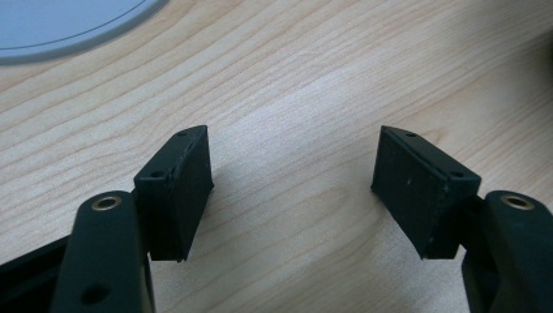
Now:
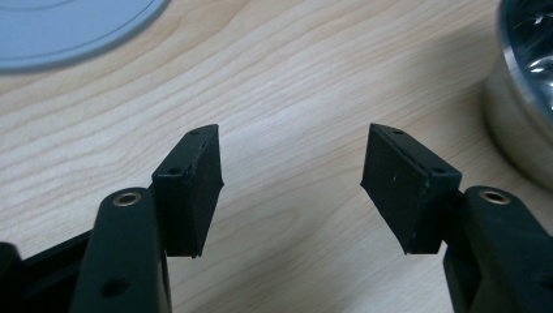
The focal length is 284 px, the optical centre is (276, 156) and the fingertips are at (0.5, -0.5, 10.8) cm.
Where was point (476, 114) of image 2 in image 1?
[546, 69]
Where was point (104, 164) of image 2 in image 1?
[127, 149]
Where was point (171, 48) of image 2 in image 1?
[189, 25]
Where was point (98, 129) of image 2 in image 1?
[118, 112]
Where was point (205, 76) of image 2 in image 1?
[228, 50]
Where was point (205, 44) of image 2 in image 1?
[226, 18]
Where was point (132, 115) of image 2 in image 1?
[153, 96]
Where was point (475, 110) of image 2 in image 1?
[544, 64]
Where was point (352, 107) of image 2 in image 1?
[397, 71]
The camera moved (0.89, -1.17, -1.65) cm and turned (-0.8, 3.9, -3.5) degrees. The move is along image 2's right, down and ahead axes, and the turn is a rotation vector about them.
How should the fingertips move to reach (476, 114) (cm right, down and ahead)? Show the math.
Match in image 1: (546, 69)
Lens distortion: small
Corrected for the turn = (546, 69) rotated by (0.8, -3.9, 3.5) degrees = (517, 85)
Disparity in x = 517 − 476 = 41 px
Pixels from centre = 517 − 276 = 241 px
Depth = (focal length × move right − pixels from centre × move ahead) ÷ disparity = (284 × 0.89 − 241 × (-1.65)) ÷ 41 = (252.76 − (-397.65)) ÷ 41 = 650.41 ÷ 41 = 15.9 cm
Right of the camera = (x − centre x) × depth ÷ focal length = (476 − 276) × 15.9 ÷ 284 = 11.2 cm
Down from the camera = (y − centre y) × depth ÷ focal length = (114 − 156) × 15.9 ÷ 284 = -2.4 cm
Offset = (right, down, depth) − fingertips = (11.2, -2.4, 15.9) − (0.5, -0.5, 10.8) = (10.7, -1.9, 5.1) cm
Would closing now pinch that exact spot? no
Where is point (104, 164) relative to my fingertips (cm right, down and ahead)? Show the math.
Match in image 1: (127, 149)
Lens distortion: small
Corrected for the turn = (127, 149) rotated by (0.8, -3.9, 3.5) degrees = (102, 135)
Disparity in y = 135 − 164 = -29 px
Pixels from centre = 135 − 156 = -21 px
Depth = (focal length × move down − pixels from centre × move ahead) ÷ disparity = (284 × (-1.17) − (-21) × (-1.65)) ÷ (-29) = (-332.28 − 34.65) ÷ (-29) = -366.93 ÷ (-29) = 12.7 cm
Right of the camera = (x − centre x) × depth ÷ focal length = (104 − 276) × 12.7 ÷ 284 = -7.7 cm
Down from the camera = (y − centre y) × depth ÷ focal length = (164 − 156) × 12.7 ÷ 284 = 0.4 cm
Offset = (right, down, depth) − fingertips = (-7.7, 0.4, 12.7) − (0.5, -0.5, 10.8) = (-8.2, 0.9, 1.9) cm
Would closing now pinch that exact spot? no
